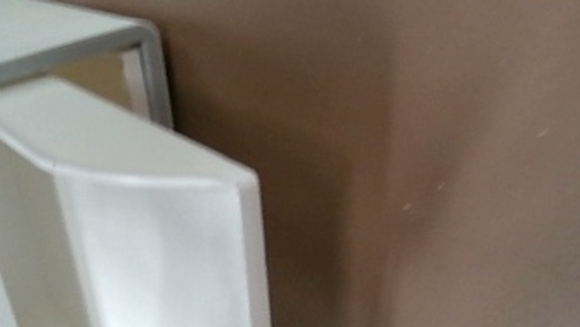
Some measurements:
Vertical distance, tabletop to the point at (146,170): 11.7 cm
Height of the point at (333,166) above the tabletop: 0.0 cm
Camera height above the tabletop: 23.5 cm
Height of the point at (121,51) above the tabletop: 3.2 cm
